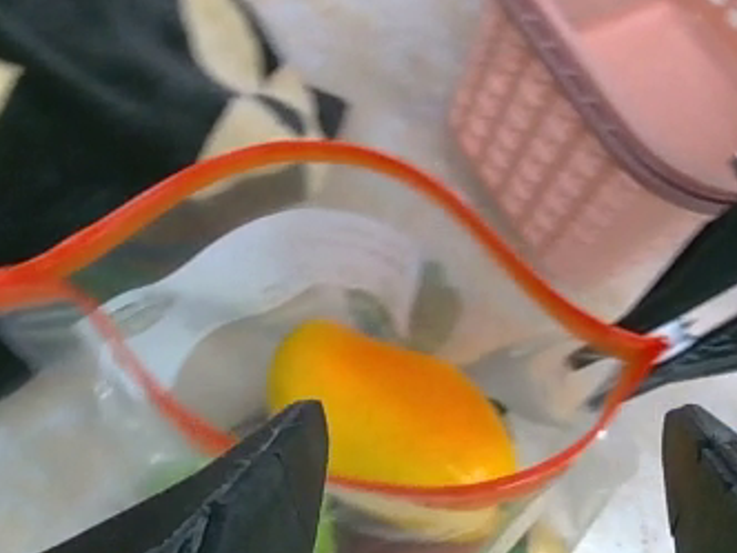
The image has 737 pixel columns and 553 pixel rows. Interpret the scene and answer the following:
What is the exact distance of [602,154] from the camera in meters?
0.392

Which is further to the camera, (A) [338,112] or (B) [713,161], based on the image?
(B) [713,161]

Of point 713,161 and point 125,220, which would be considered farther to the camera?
point 713,161

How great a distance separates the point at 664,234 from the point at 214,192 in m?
0.236

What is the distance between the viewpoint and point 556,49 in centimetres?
36.7

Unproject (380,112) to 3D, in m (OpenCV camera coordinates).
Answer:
(0.009, -0.101, 0.545)

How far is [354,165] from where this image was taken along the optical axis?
11.42 inches

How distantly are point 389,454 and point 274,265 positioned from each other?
84 mm

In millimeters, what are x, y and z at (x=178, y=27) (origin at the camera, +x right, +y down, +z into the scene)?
(-86, -115, 421)

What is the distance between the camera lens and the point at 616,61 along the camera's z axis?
59.5 cm

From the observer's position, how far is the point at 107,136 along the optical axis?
0.374 metres

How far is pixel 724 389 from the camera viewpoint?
0.513 m

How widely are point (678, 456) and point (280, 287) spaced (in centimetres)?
23.4

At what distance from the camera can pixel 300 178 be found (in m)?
0.302

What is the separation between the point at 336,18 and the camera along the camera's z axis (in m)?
0.566

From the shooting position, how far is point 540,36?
370 millimetres

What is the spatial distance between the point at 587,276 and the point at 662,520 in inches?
5.81

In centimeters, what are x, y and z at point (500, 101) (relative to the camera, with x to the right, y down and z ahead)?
(7.0, -9.2, 45.5)

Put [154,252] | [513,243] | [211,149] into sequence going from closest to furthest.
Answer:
[154,252] → [211,149] → [513,243]

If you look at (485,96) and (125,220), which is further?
(485,96)

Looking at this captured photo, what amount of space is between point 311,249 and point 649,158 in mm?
146

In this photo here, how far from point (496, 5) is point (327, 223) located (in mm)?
163

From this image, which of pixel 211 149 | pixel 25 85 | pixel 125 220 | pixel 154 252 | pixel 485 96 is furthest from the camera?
pixel 485 96
